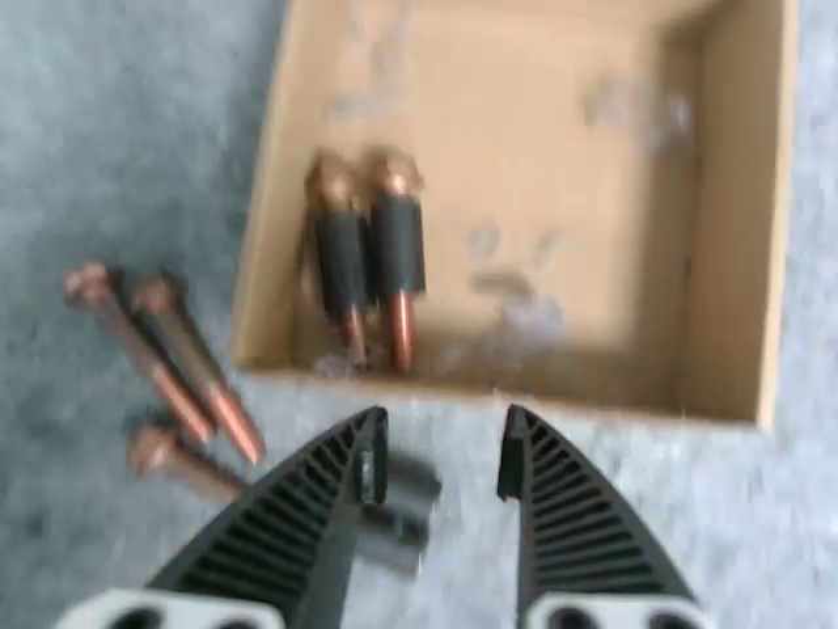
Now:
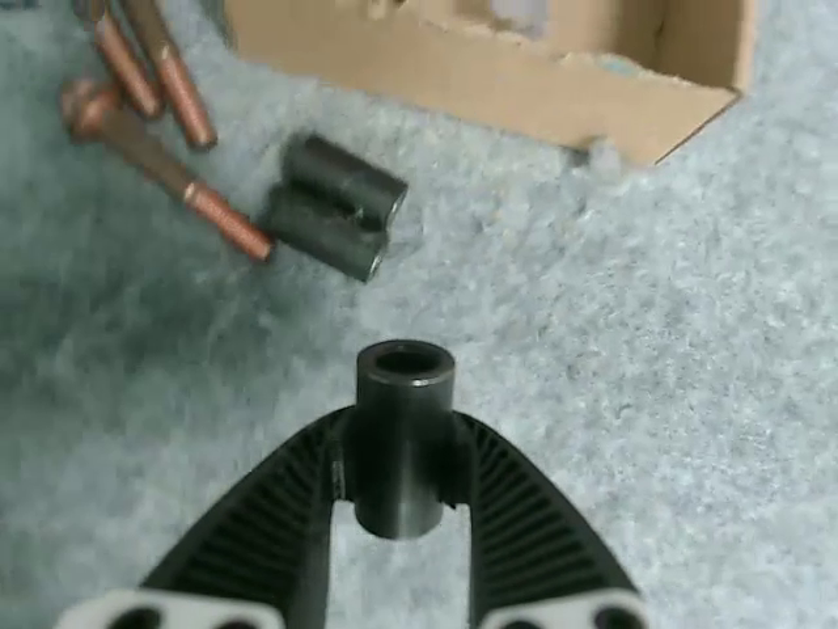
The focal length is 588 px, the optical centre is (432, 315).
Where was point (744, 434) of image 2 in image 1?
out of view
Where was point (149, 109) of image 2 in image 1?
[204, 435]
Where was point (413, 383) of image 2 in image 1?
out of view
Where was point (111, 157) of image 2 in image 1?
[178, 480]
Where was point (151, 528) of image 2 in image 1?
out of view
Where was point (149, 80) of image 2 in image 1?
[202, 408]
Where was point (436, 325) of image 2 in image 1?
[481, 607]
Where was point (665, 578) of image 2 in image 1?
out of view
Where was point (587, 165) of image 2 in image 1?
[618, 425]
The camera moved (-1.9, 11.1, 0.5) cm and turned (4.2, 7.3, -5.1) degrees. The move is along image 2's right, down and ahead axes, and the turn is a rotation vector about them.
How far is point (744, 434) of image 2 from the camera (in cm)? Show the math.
Same point in image 1: out of view, so can't triangulate
Depth ≈ 20.0 cm
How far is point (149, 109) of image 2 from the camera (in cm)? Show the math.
Same point in image 1: (204, 435)
Lens distortion: small
Corrected for the turn = (204, 435) rotated by (-4.2, -7.3, 5.1) degrees = (95, 464)
Parallax in y = 464 − 109 = 355 px
Pixels from centre = 464 − 315 = 149 px
Depth = (focal length × move down − pixels from centre × move ahead) ÷ parallax = (588 × 11.1 − 149 × 0.5) ÷ 355 = (6526.8 − 74.5) ÷ 355 = 6452.3 ÷ 355 = 18.2 cm
